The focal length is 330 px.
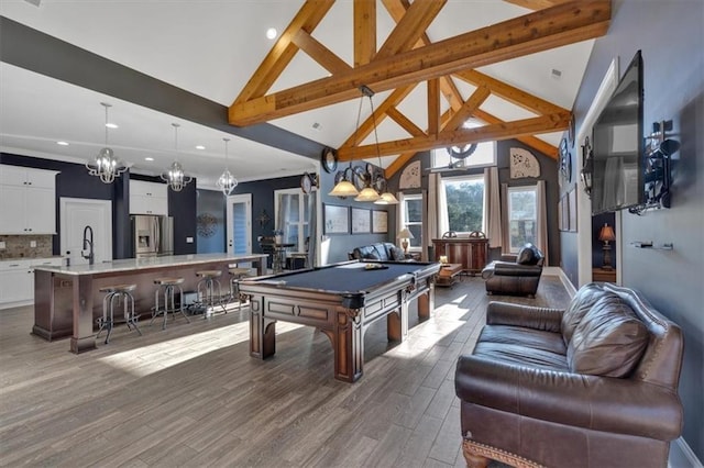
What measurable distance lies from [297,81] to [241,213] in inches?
208

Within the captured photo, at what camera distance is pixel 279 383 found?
2768 millimetres

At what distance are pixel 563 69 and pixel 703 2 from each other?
3.69m

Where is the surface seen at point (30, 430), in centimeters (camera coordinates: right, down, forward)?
(-209, 128, 216)

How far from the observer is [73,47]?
340 cm

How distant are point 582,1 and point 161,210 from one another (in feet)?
27.7

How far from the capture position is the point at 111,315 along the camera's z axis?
3.97m

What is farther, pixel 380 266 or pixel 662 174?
pixel 380 266

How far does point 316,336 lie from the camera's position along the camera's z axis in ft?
13.0

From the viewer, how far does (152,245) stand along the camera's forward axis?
7.66m

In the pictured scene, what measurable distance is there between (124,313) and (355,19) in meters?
4.86

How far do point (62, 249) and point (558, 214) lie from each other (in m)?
11.0

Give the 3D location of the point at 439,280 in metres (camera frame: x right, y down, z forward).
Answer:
(1.86, 1.00, 7.09)

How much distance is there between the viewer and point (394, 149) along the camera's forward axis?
7098 millimetres

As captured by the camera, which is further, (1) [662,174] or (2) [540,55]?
(2) [540,55]

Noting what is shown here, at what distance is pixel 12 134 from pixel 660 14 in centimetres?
751

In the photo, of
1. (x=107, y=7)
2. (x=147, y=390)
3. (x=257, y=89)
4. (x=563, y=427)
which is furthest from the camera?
(x=257, y=89)

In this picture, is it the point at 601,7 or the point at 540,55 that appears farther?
the point at 540,55

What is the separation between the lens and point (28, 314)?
200 inches

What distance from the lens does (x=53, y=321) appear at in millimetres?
3949

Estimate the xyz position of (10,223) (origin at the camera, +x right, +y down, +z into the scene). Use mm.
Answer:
(-5677, -174, 5531)

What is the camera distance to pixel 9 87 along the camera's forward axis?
3.46 m

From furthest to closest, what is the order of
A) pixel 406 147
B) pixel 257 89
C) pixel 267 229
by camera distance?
1. pixel 267 229
2. pixel 406 147
3. pixel 257 89
